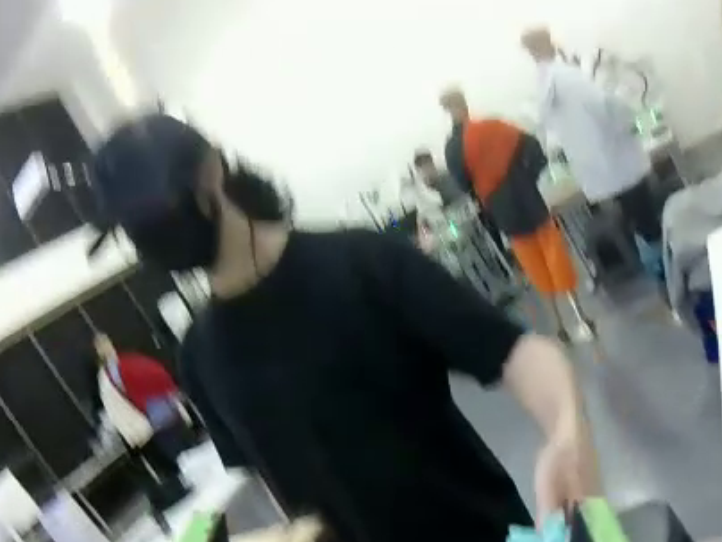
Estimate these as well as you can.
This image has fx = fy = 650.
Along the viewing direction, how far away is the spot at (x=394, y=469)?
The depth is 33.6 inches.
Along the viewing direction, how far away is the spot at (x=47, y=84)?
The depth is 257.9 inches.
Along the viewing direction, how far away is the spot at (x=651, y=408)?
The depth is 102.9 inches.
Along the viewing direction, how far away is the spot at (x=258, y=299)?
The depth is 34.4 inches.
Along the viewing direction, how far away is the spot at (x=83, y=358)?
The depth is 263.7 inches.
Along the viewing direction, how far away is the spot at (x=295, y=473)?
The depth is 35.4 inches.
